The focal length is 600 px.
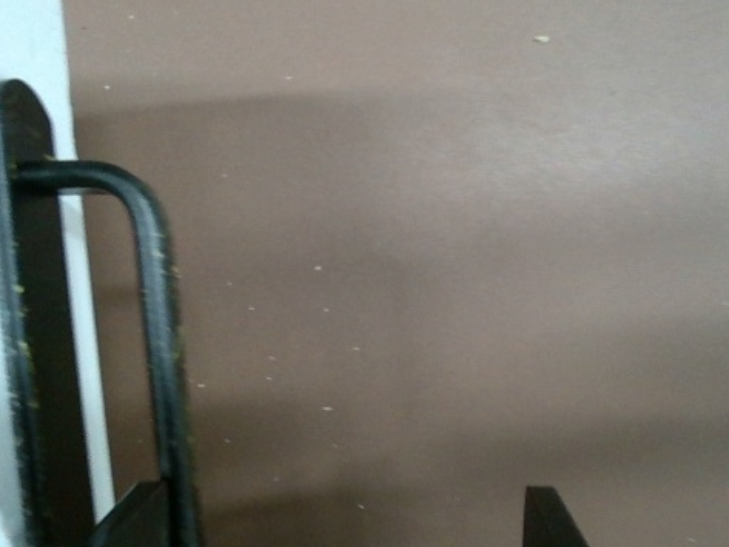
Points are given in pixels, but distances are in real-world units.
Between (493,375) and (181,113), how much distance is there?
20.5cm

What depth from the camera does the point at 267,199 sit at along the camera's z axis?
303mm

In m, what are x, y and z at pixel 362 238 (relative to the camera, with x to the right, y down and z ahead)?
(-0.001, -0.018, 0.303)

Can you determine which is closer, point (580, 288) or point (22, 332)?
point (22, 332)

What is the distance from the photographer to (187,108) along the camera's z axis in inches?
11.91

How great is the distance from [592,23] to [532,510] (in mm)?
264

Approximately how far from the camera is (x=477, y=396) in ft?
0.994

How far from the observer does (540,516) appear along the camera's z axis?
0.131 metres

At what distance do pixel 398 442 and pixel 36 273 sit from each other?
196 mm

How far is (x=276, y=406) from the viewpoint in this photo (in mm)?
300

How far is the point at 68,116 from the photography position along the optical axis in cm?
20.1

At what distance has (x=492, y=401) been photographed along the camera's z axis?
303mm

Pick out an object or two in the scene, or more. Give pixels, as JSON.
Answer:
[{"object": "thin black U-shaped handle", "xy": [164, 382]}]

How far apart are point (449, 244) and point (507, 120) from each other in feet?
0.231

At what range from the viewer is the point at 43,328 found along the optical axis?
16.0 centimetres

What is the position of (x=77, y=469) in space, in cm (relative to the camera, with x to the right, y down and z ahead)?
(-7.8, 5.3, 16.3)

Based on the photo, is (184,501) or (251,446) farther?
(251,446)
